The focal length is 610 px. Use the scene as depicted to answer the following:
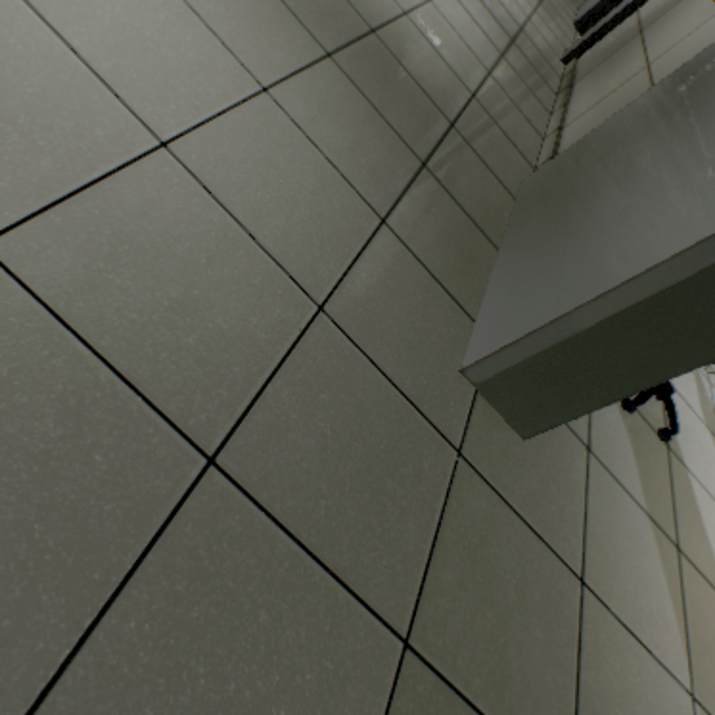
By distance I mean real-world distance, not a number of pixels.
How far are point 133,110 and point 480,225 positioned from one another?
1366 millimetres

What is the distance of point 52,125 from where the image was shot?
1.11m

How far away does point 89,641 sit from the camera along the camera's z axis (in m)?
0.81

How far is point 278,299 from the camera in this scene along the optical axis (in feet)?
4.39

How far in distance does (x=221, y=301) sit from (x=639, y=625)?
1.45m

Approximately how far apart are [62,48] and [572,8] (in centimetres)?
725

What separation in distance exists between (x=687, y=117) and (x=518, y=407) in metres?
1.06

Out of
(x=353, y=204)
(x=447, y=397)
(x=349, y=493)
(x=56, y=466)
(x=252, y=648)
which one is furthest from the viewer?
(x=353, y=204)

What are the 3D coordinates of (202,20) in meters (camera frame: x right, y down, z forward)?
(-0.43, -0.93, 1.61)

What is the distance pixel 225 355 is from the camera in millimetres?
1166

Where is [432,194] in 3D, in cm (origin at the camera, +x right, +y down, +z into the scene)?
(26, -57, 211)

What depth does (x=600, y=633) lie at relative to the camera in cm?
163

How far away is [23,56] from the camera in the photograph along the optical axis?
3.72ft

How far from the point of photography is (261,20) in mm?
1834

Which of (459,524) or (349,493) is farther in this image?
(459,524)

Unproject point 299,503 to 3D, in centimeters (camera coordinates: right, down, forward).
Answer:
(-11, 26, 114)

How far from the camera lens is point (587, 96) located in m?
3.51

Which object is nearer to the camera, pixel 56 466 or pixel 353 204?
pixel 56 466

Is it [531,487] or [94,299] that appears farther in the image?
[531,487]

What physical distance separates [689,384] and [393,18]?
89.7 inches

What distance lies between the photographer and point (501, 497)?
159 cm

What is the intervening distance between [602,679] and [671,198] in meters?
1.18

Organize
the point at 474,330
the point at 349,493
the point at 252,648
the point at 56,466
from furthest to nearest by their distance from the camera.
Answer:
1. the point at 474,330
2. the point at 349,493
3. the point at 252,648
4. the point at 56,466
